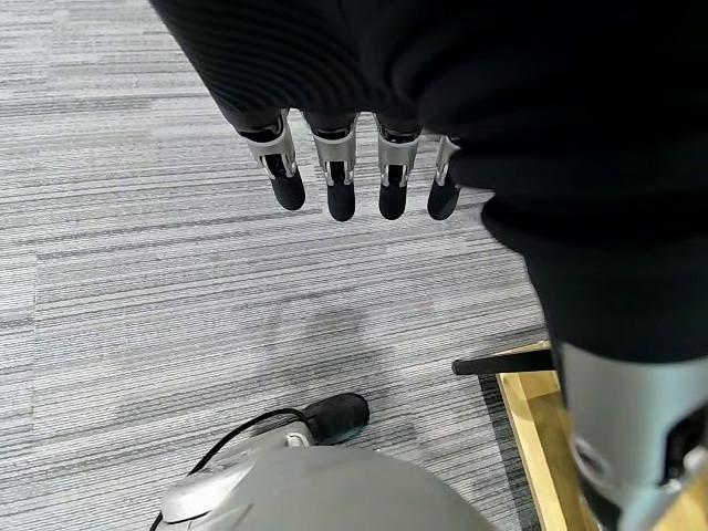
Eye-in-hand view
### What's the camera's distance to the point at 488,289 in centimeters?
70.1 cm

### What's the camera's distance to the point at 48,341 in centimeters?
54.6 cm

### What's the camera's distance to the point at 43,491 in centimeters?
49.4 cm

